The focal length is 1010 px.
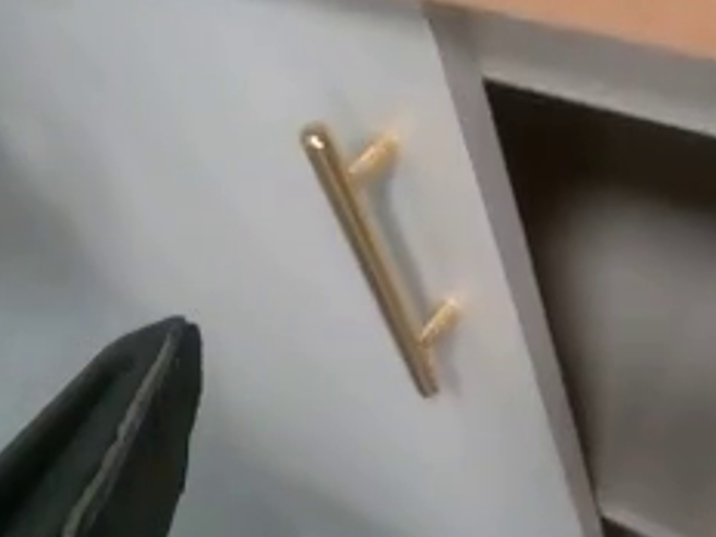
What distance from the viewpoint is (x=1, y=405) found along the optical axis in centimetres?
78.6

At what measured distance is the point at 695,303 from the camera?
0.588 meters

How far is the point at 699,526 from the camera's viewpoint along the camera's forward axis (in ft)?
1.602

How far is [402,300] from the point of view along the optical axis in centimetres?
45.8

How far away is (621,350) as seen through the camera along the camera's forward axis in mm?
581

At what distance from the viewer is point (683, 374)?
55.5 cm

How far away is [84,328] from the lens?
815 mm

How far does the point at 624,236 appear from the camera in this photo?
0.640 metres

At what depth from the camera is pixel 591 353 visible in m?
0.588
